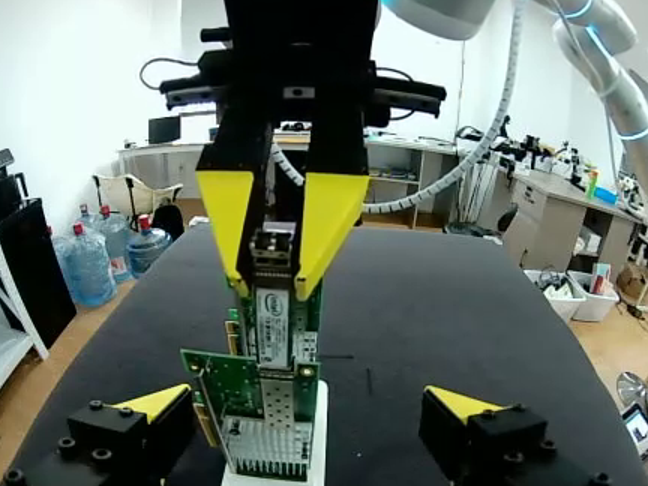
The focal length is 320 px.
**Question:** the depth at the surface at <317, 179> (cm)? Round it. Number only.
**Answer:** 12

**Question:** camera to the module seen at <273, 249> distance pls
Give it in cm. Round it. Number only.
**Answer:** 11

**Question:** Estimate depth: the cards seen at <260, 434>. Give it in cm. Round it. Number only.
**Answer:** 15

